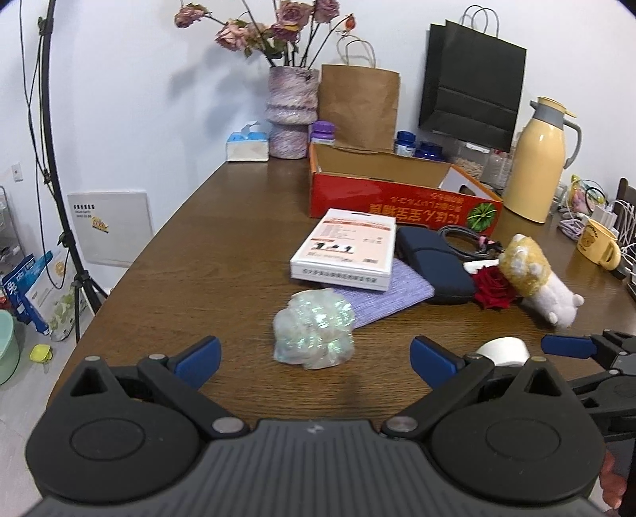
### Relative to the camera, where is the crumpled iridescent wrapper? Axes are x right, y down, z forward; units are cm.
-0.2, 4.5, 20.4

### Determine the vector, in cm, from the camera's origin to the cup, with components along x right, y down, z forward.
14.4, 6.6, 18.8

